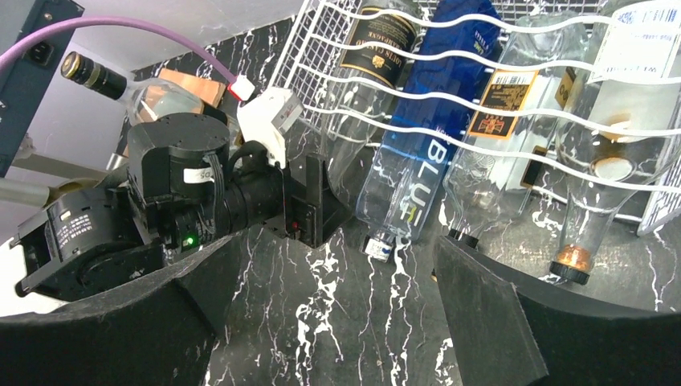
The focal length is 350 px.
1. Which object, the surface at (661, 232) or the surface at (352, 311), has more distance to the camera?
The surface at (352, 311).
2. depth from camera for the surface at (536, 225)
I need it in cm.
36.2 centimeters.
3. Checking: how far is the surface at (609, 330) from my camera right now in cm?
5.1 centimeters.
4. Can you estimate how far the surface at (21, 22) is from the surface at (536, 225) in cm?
59.2 centimeters.
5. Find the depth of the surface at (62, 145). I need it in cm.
73.8 centimeters.
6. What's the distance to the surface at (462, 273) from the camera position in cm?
11.2 centimeters.
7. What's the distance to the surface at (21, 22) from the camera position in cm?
37.3 centimeters.
